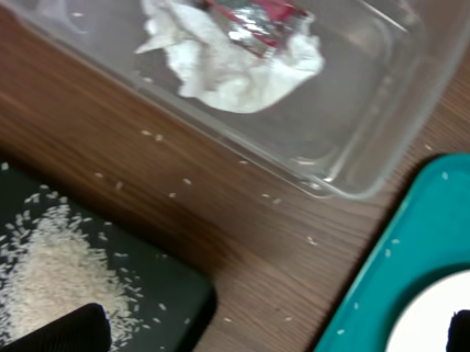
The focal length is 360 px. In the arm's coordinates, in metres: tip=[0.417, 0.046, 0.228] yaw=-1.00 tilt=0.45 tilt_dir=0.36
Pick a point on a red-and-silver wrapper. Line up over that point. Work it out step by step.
Red-and-silver wrapper: pixel (260, 22)
Going straight down, the gripper lands at: (253, 230)
Gap right in the image ≈ 0.003 m
Gap up in the image ≈ 0.162 m
Image right, in the arm's axes = (cos(yaw), sin(yaw)) = (cos(-1.00), sin(-1.00)) = (0.540, -0.841)
Image up, in the arm's axes = (-sin(yaw), cos(yaw)) = (0.841, 0.540)
Move = gap right · image right + gap up · image up = 0.003 · (0.540, -0.841) + 0.162 · (0.841, 0.540) = (0.138, 0.085) m
Target = tip + move = (0.417, 0.046) + (0.138, 0.085) = (0.555, 0.131) m
Distance to move = √(0.138² + 0.085²) = 0.162 m
Lined up to begin with (within 0.02 m)? 0.162 ≥ 0.02, so no
